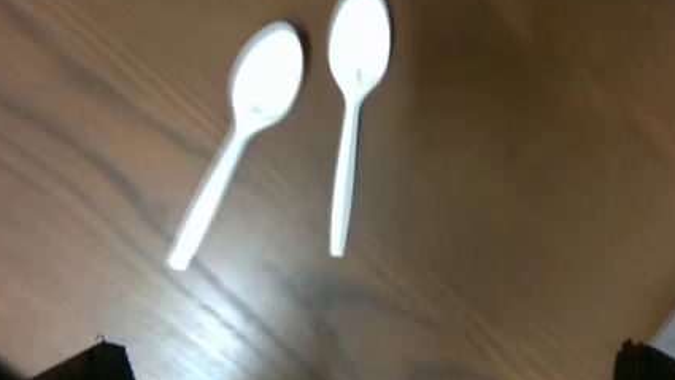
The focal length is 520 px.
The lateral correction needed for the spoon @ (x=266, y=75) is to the left.
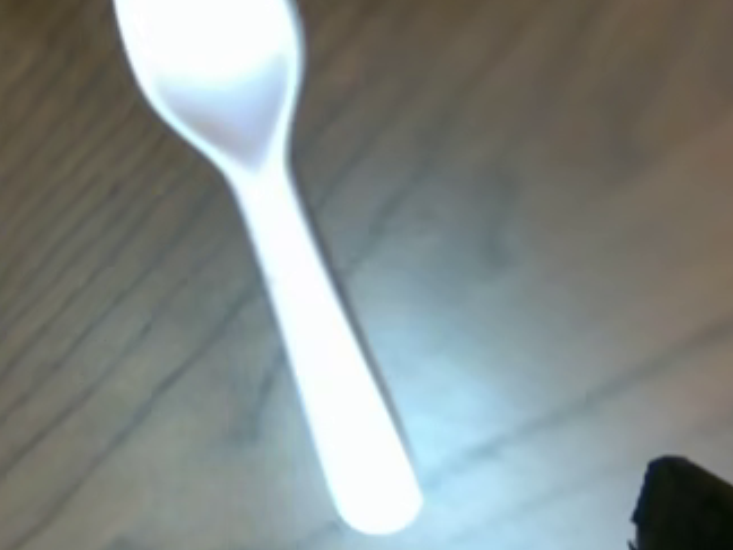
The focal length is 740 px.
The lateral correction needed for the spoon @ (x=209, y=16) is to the left.
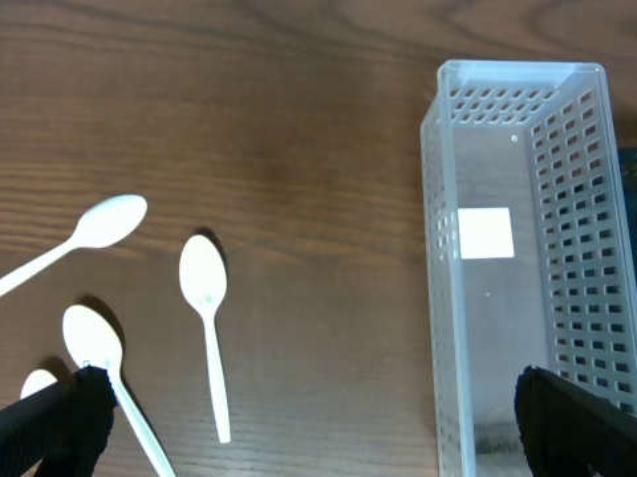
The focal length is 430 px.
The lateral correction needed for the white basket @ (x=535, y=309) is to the right.
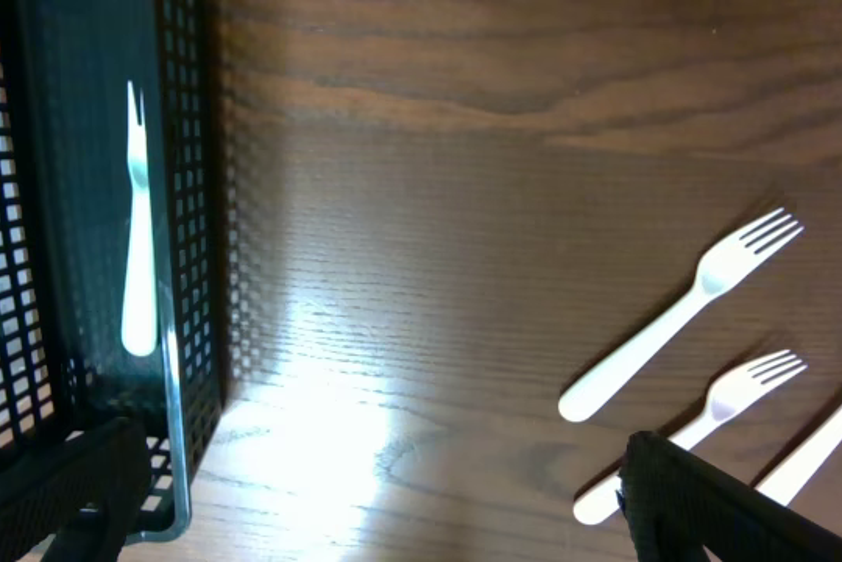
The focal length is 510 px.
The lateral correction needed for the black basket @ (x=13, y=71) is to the left.
